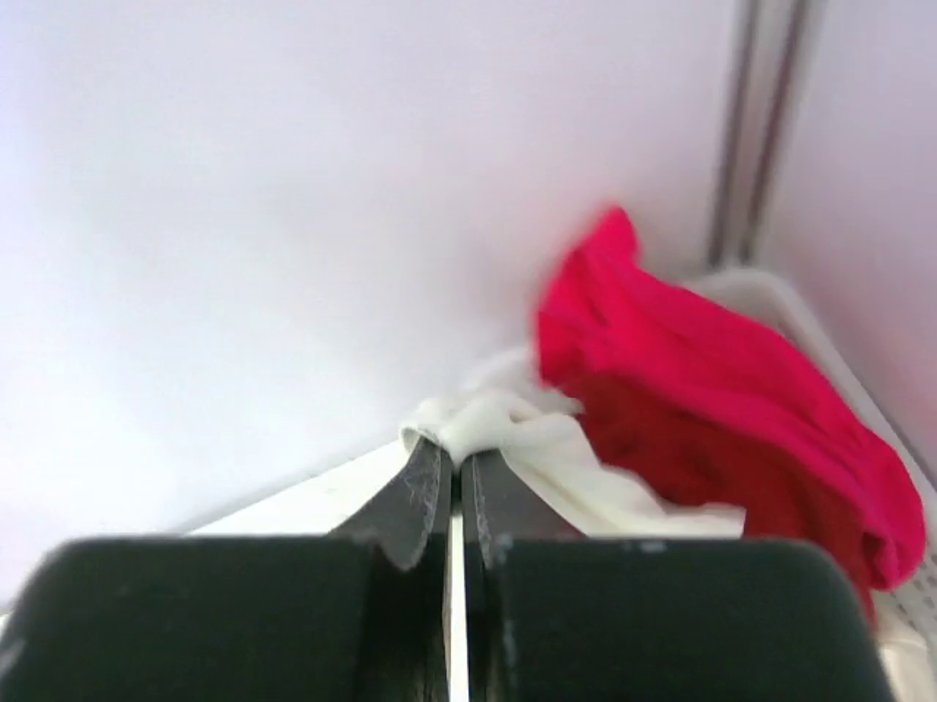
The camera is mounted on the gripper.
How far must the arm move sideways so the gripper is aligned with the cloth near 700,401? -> 161 millimeters to the right
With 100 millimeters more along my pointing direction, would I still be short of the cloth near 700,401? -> yep
